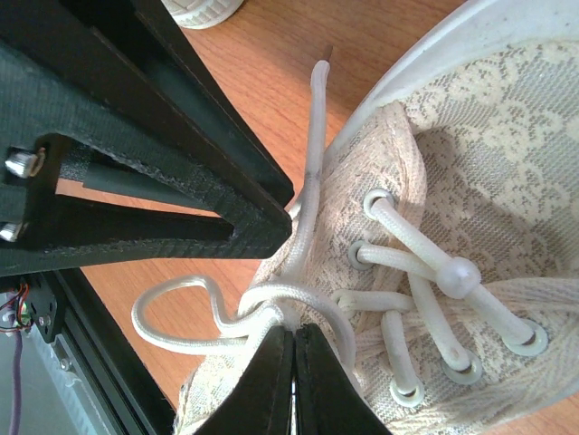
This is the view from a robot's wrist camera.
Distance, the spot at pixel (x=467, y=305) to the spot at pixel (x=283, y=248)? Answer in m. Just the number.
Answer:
0.054
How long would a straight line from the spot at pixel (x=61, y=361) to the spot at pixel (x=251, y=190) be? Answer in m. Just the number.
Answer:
0.383
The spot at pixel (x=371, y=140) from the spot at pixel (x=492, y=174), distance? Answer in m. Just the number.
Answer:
0.033
